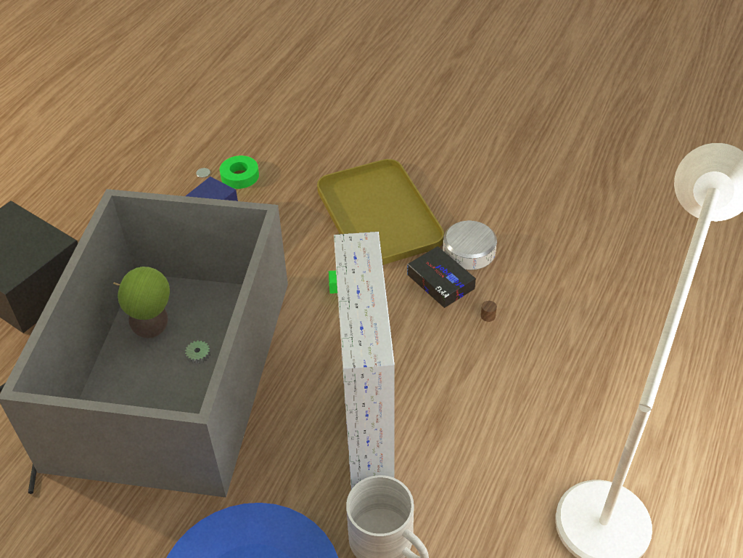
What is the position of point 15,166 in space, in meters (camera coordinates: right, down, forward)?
(-0.644, -0.204, 1.664)

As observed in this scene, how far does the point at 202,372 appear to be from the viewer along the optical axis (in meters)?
1.337

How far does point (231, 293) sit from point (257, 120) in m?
0.439

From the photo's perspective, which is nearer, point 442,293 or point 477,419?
point 477,419

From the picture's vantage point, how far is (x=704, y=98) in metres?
1.764

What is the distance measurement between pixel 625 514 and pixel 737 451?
0.200 metres

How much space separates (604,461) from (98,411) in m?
0.655

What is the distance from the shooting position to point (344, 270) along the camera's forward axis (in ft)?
3.491

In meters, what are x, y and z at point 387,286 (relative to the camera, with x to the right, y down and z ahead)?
(0.026, 0.012, 1.448)

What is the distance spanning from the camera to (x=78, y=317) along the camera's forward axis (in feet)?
4.192

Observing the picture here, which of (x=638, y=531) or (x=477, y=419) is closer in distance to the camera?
(x=638, y=531)

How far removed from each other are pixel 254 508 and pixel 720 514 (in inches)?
23.38

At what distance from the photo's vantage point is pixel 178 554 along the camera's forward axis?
3.703 feet

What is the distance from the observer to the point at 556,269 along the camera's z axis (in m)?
1.466

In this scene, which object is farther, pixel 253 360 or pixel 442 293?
pixel 442 293

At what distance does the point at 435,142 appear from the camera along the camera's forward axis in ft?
5.541

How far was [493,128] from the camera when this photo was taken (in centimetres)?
171.2
